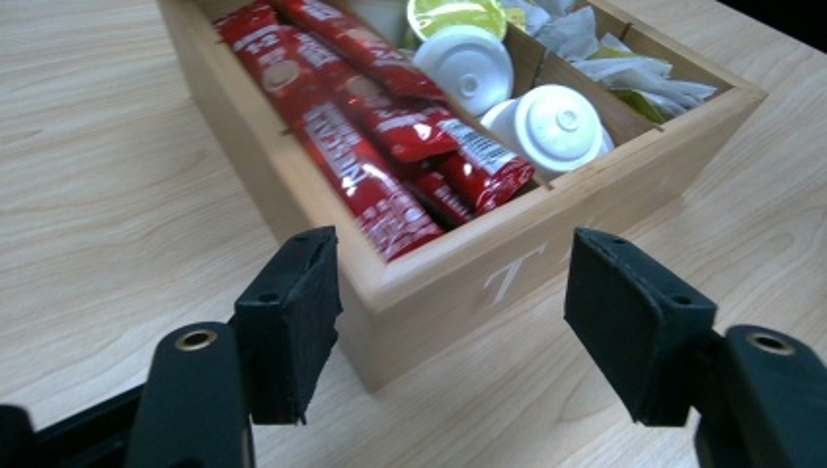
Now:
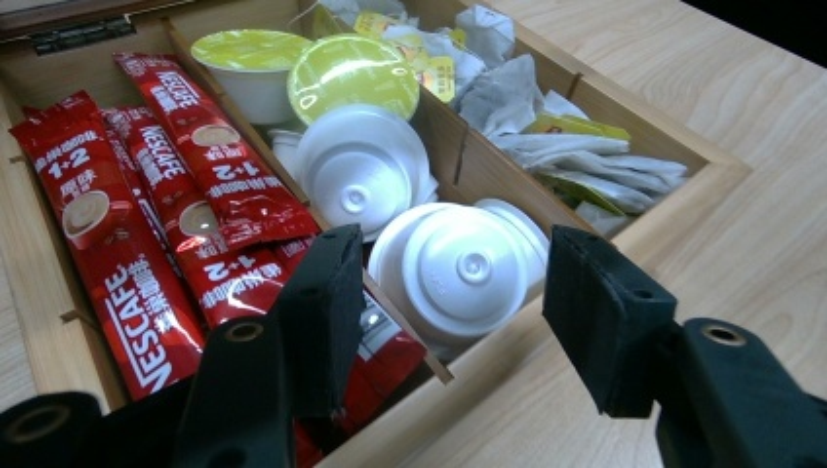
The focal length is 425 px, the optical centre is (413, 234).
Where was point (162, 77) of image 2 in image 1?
[306, 1]
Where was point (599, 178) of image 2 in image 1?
[648, 91]
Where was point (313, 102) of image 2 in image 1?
[427, 24]
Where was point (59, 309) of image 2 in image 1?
[276, 128]
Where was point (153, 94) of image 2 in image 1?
[303, 10]
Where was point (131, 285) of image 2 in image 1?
[324, 117]
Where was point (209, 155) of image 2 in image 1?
[365, 43]
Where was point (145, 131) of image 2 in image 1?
[298, 36]
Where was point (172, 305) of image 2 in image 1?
[356, 130]
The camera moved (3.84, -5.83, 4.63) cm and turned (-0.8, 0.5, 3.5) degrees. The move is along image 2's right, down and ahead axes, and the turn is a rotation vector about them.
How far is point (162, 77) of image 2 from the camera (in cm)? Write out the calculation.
Match in image 1: (306, 1)
Lens distortion: small
With the camera's turn undone = (306, 1) rotated by (0.8, -0.5, -3.5) degrees = (287, 0)
Shift in x = 287 - 162 = 125 px
Pixels from centre = 287 - 413 = -126 px
Depth = (focal length * move right - pixels from centre * move ahead) / shift = (425 * 3.84 - (-126) * 4.63) / 125 = (1632 - (-583.38)) / 125 = 2215.38 / 125 = 17.7 cm
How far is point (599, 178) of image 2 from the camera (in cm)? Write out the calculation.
Match in image 1: (648, 91)
Lens distortion: small
With the camera's turn undone = (648, 91) rotated by (0.8, -0.5, -3.5) degrees = (635, 71)
Shift in y = 71 - 178 = -107 px
Pixels from centre = 71 - 234 = -163 px
Depth = (focal length * move down - pixels from centre * move ahead) / shift = (425 * (-5.83) - (-163) * 4.63) / (-107) = (-2477.75 - (-754.69)) / (-107) = -1723.06 / (-107) = 16.1 cm
